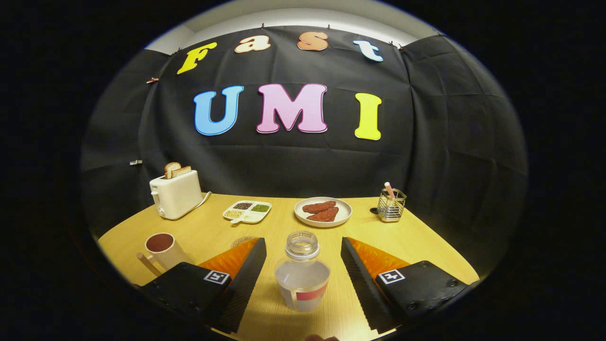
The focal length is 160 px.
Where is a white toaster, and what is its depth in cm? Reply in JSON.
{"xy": [175, 192], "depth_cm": 40.0}
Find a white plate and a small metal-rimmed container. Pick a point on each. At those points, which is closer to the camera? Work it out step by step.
White plate: at (343, 213), depth ~ 48.1 cm
Small metal-rimmed container: at (390, 207), depth ~ 41.7 cm
Depths: 41.7 < 48.1
Answer: small metal-rimmed container
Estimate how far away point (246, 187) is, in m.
0.762
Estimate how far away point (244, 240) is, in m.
0.342
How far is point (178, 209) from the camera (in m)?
0.405
